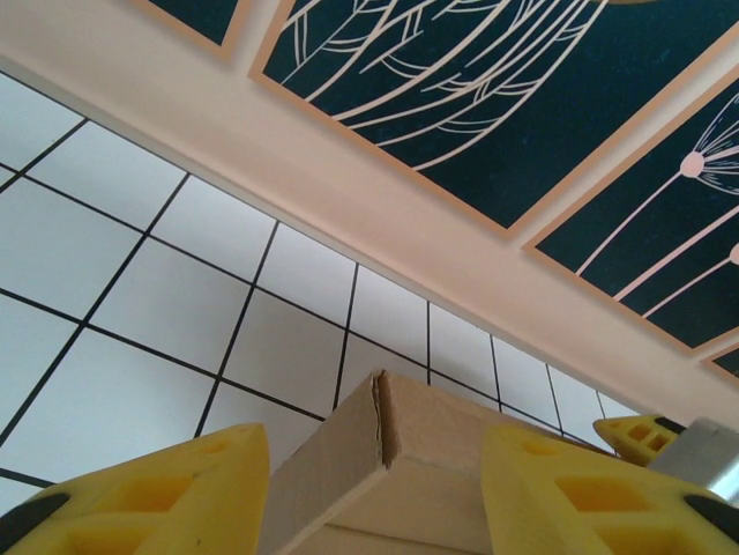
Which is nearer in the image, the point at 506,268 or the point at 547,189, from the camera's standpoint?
the point at 547,189

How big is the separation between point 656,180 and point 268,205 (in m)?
0.404

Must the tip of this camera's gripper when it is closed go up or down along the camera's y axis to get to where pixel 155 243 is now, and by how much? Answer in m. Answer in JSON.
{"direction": "up", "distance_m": 0.065}

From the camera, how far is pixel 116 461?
27.6 centimetres

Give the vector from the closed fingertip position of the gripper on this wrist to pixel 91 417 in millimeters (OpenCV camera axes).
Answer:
(-173, 52, 189)

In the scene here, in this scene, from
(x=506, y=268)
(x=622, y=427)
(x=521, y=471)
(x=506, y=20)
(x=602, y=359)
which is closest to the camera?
(x=521, y=471)

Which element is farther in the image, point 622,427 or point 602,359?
point 602,359

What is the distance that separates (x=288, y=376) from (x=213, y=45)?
303 millimetres

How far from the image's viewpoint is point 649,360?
2.141 ft

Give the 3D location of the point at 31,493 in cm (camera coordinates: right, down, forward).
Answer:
(-18.2, 11.6, 24.6)

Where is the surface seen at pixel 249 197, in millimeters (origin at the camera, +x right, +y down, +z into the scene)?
(-125, -88, 485)

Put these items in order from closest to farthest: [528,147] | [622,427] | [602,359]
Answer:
[622,427] < [528,147] < [602,359]

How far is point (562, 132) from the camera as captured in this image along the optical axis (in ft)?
1.438

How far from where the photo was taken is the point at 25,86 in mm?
409

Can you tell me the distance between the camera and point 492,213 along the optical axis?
50.8 cm

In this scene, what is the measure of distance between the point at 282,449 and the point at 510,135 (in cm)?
35.2

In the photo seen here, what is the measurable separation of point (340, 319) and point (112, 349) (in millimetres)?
203

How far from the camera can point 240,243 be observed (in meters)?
0.438

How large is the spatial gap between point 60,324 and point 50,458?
8.9cm

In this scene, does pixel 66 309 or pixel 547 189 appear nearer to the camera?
pixel 66 309

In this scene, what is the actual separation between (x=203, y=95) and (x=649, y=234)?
497mm

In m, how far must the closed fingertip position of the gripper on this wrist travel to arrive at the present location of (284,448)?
0.271

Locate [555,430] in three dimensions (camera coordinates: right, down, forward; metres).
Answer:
(0.223, 0.178, 0.537)

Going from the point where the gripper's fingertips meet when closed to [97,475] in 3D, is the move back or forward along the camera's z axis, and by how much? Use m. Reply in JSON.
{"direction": "back", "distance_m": 0.024}

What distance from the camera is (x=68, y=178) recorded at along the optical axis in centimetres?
37.5

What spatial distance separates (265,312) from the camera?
40.5cm

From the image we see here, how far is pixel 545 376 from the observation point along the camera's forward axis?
594mm
